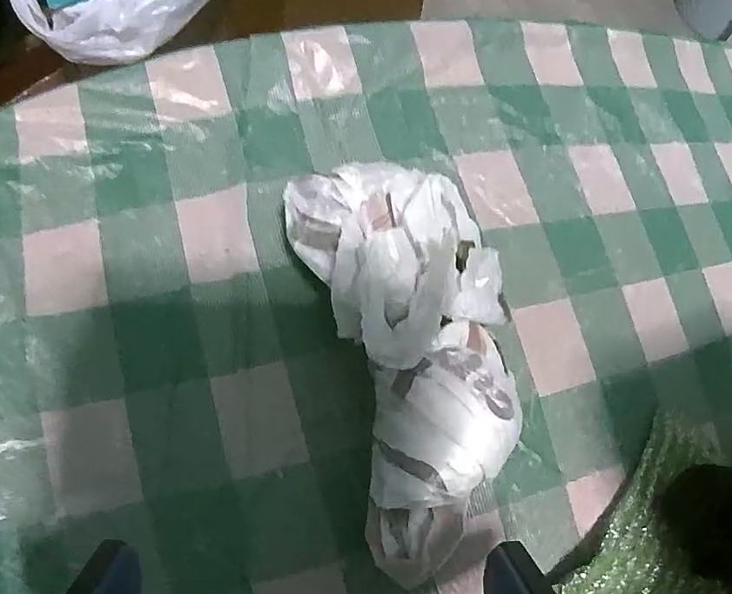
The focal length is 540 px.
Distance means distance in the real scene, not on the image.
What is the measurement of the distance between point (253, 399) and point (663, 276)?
0.19 meters

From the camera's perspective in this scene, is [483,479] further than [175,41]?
No

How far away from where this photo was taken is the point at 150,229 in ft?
0.60

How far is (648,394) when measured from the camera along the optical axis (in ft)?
0.67

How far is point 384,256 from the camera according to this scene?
0.510 ft

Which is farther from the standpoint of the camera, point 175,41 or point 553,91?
point 175,41

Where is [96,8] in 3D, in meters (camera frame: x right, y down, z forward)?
(-0.179, -0.217, 0.306)

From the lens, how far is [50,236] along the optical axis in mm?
172

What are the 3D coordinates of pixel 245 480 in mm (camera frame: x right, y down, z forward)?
(-38, 58, 160)

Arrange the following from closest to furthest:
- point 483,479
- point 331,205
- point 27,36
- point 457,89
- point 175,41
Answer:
point 483,479, point 331,205, point 457,89, point 175,41, point 27,36

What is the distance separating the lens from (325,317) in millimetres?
188

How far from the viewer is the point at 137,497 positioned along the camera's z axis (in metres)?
0.15

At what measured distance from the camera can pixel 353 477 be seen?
169mm

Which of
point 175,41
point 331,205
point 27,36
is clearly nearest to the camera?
point 331,205

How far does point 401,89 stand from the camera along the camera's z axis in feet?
0.73

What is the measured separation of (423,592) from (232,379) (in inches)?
3.83

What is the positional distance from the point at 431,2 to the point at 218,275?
32.52 inches

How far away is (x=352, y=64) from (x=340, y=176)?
0.250 feet

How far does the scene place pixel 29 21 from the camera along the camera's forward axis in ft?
0.97

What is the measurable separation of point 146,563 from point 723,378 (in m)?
0.26

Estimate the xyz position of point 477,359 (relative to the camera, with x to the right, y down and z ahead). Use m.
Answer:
(0.033, 0.018, 0.153)

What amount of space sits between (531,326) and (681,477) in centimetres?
8.6

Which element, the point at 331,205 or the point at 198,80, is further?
the point at 198,80
